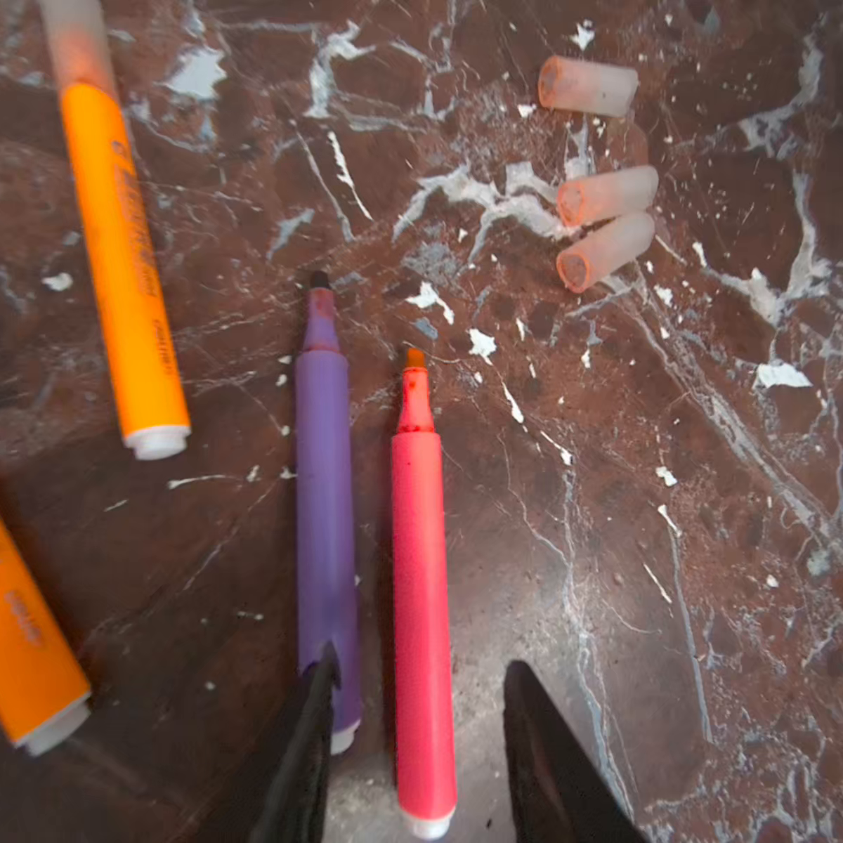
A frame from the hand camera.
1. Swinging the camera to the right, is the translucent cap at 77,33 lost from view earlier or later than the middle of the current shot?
earlier
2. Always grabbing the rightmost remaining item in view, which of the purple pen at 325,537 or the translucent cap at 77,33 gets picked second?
the translucent cap
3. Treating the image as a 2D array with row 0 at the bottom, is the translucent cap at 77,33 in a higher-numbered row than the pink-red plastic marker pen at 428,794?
yes
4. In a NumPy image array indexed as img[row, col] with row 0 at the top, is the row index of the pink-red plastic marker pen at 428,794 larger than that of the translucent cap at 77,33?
yes
